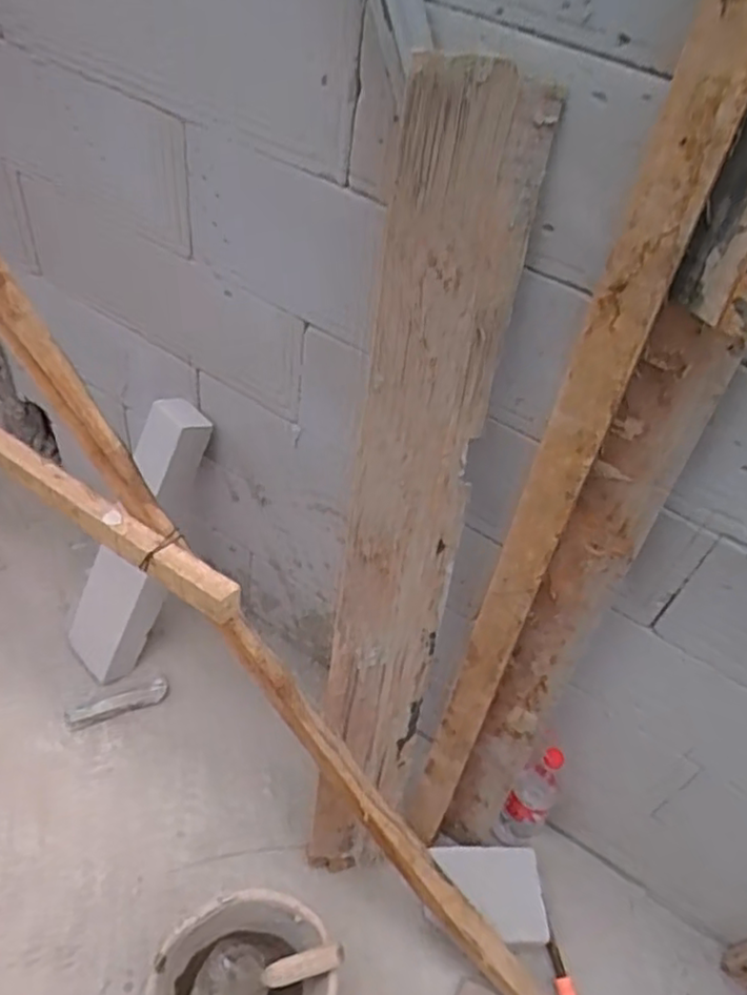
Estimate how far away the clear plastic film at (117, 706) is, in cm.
139.9
